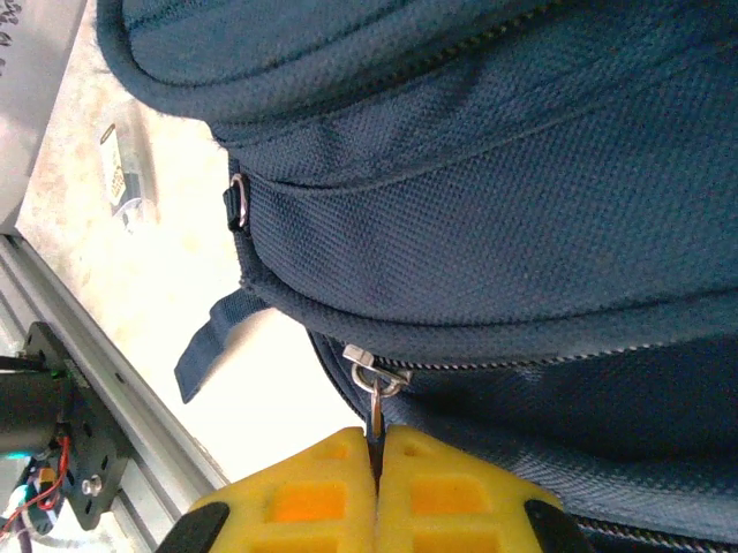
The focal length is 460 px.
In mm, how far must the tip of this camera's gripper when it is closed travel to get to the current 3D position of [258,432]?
158

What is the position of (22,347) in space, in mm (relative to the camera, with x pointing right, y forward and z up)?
(-342, 443, -65)

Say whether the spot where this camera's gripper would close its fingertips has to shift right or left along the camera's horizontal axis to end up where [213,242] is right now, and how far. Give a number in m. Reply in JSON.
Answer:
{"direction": "left", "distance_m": 0.096}

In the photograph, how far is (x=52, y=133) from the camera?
47.3cm

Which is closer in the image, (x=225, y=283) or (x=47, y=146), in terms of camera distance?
(x=225, y=283)

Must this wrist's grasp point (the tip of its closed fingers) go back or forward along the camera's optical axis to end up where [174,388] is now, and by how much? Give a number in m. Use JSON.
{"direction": "forward", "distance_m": 0.190}

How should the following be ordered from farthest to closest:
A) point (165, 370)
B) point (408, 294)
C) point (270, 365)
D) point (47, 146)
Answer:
point (47, 146), point (165, 370), point (270, 365), point (408, 294)

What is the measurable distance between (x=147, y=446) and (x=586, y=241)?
0.30 m

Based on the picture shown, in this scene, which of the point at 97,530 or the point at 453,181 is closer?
the point at 453,181

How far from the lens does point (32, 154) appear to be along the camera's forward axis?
539 mm

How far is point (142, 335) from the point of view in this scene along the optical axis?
313 mm

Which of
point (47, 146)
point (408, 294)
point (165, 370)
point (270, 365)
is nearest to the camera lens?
point (408, 294)

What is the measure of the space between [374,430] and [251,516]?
32mm

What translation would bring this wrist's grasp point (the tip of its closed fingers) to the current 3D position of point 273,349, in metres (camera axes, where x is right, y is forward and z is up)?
(-0.050, 0.143, 0.000)

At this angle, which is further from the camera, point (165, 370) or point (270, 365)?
point (165, 370)

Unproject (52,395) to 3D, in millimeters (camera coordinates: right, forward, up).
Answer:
(-235, 333, -85)

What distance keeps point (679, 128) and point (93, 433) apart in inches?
14.54

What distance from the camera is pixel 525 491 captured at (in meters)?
0.07

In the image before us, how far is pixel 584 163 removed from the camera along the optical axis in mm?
73

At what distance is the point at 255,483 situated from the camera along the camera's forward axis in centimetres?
6.9

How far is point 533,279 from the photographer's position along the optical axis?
79 mm

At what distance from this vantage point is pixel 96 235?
0.38 metres

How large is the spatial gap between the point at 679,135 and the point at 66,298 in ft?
1.50

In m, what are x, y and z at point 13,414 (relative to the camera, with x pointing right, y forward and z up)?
(-0.246, 0.310, -0.092)

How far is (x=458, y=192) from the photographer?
8.3 centimetres
